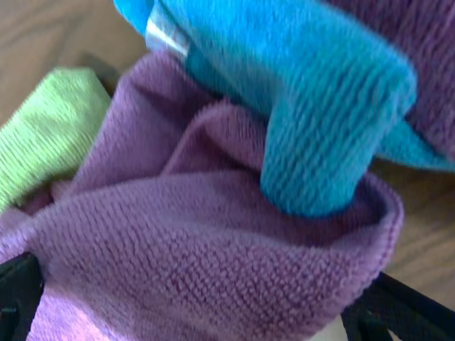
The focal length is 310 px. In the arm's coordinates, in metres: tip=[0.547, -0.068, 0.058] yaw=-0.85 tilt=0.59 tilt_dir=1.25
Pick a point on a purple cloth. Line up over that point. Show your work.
Purple cloth: pixel (439, 29)
Spot straight below the gripper: (186, 281)
Error right in the image ≈ 0.072 m
Error up in the image ≈ 0.074 m
Image right, in the arm's axes = (cos(yaw), sin(yaw)) = (cos(-0.85), sin(-0.85)) = (0.660, -0.751)
Image up, in the arm's axes = (-sin(yaw), cos(yaw)) = (0.751, 0.660)
Move = error right * image right + error up * image up = 0.072 * (0.660, -0.751) + 0.074 * (0.751, 0.660) = (0.103, -0.005) m
New position = tip + move = (0.547, -0.068) + (0.103, -0.005) = (0.650, -0.073) m
Length of the move = sqrt(0.103^2 + (-0.005)^2) = 0.103 m
Lined up before moving (within 0.02 m)? 0.103 >= 0.02, so no
